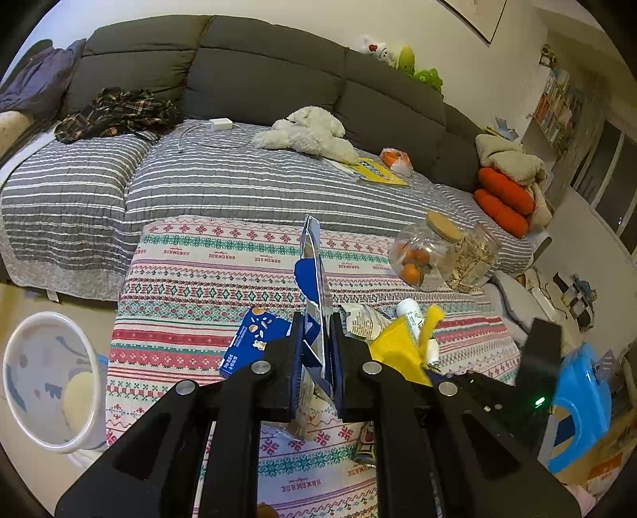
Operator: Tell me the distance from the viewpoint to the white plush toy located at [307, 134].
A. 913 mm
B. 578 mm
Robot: B
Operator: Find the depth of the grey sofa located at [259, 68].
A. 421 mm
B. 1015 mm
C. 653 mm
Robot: C
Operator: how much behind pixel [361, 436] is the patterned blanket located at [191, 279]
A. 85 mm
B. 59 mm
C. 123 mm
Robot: A
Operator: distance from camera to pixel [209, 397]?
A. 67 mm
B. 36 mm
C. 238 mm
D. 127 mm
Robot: A
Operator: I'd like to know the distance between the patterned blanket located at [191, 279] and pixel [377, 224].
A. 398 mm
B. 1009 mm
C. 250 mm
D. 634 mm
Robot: A
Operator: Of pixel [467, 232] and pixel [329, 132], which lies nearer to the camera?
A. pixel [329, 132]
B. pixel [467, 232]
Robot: B
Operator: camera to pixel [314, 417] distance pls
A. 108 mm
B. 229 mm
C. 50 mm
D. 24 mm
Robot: B
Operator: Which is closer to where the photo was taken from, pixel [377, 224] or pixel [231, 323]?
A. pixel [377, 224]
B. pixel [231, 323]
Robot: B
